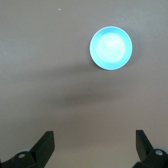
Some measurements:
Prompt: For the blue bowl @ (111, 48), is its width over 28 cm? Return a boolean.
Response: False

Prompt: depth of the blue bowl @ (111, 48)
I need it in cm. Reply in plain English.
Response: 42.7 cm from the camera.

